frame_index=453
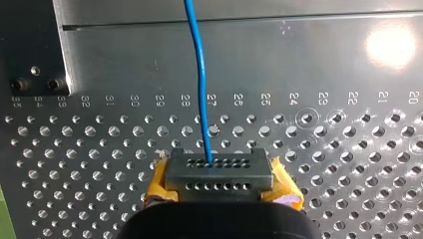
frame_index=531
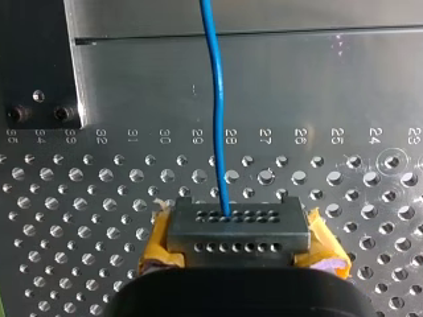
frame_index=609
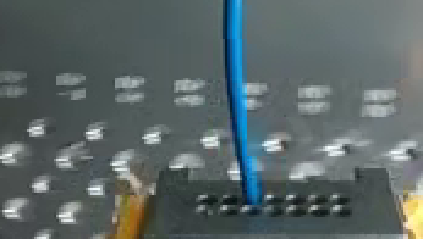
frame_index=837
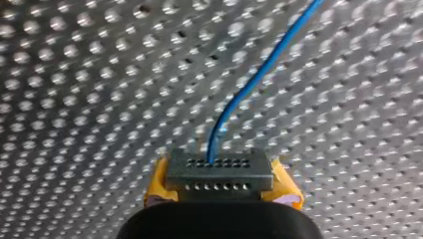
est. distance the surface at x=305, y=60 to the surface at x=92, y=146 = 0.20 meters
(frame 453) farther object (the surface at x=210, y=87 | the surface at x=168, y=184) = the surface at x=210, y=87
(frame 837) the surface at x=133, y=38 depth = 0.21 meters
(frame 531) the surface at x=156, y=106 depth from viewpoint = 0.23 meters
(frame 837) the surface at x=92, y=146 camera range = 0.27 meters
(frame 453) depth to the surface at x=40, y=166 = 0.26 meters
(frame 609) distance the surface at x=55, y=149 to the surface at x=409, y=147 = 0.12 meters
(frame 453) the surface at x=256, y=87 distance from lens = 0.22 meters
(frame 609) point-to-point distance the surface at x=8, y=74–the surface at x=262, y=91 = 0.08 meters
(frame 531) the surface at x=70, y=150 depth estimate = 0.25 meters
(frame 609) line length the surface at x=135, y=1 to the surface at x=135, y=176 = 0.06 meters
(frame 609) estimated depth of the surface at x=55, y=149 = 0.25 meters
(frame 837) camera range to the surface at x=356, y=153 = 0.26 meters
